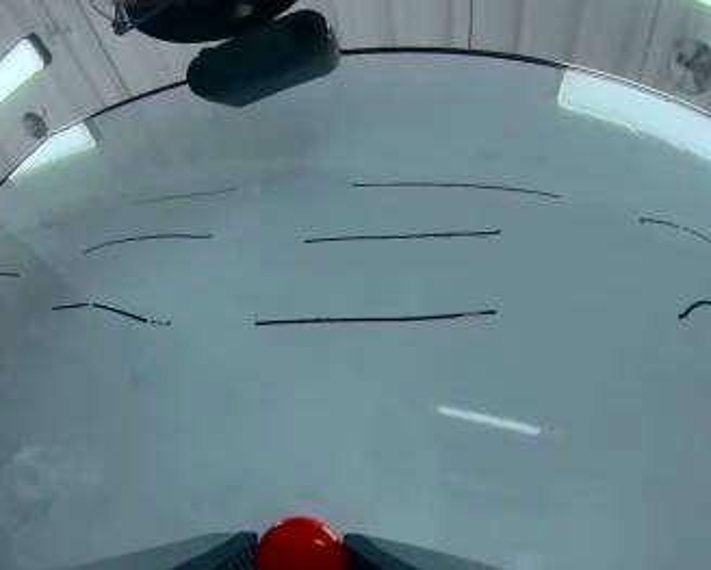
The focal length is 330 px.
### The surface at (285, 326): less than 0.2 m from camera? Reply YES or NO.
YES

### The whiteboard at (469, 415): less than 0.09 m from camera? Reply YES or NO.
NO

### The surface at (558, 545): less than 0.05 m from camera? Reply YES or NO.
NO

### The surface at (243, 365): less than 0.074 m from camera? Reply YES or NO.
NO

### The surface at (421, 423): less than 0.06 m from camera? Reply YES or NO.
NO

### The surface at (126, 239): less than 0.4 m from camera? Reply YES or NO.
YES

